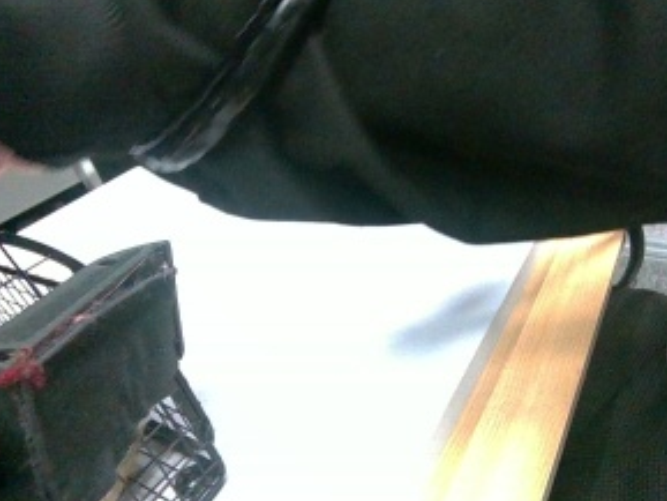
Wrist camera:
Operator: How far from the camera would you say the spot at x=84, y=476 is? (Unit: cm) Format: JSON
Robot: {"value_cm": 6.9}
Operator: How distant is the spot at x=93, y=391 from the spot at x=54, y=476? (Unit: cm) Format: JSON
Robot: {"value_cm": 1.1}
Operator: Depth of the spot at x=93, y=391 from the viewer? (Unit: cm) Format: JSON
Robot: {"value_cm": 7.0}
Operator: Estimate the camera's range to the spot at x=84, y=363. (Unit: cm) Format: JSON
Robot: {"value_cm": 6.8}
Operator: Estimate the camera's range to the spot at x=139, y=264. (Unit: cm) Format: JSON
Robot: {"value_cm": 8.2}
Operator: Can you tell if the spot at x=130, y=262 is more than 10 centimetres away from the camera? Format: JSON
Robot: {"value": false}
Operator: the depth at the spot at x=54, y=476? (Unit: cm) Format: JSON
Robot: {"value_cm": 6.4}
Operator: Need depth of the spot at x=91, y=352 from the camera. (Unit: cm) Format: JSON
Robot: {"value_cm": 6.9}
